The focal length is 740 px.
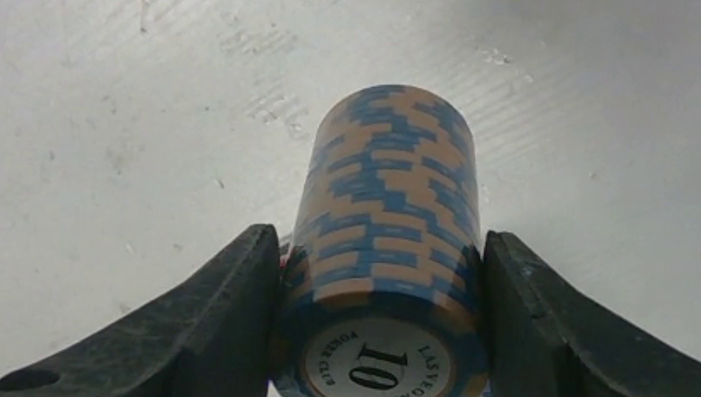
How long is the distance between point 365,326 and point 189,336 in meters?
0.040

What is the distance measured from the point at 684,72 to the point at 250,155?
171mm

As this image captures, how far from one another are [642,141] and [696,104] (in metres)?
0.024

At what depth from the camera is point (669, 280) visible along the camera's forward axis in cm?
30.2

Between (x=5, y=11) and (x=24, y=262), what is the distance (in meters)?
0.114

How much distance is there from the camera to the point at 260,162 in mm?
303

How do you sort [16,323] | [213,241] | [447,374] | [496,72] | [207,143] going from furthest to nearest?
[16,323] > [213,241] > [207,143] > [496,72] > [447,374]

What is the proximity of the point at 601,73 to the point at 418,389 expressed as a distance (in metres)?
0.177

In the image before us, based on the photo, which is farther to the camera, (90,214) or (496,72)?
(90,214)

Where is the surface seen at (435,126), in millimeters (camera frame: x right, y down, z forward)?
(19, -17, 166)

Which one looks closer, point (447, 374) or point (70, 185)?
point (447, 374)

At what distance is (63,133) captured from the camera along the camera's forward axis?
30.9cm

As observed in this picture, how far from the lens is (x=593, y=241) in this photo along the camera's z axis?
11.78 inches

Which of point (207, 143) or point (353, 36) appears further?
point (207, 143)

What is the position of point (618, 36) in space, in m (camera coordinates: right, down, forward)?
(0.098, -0.059, 0.261)

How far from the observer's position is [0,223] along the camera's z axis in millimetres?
333

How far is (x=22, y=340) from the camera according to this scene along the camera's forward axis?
361mm

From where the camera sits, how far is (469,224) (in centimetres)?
14.7

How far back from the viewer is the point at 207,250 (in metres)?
0.325

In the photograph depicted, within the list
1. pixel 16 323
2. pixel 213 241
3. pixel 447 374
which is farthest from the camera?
pixel 16 323

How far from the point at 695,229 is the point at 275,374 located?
219mm

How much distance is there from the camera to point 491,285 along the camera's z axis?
13.0cm

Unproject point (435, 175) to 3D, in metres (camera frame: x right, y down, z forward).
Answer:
(0.018, -0.005, 0.152)
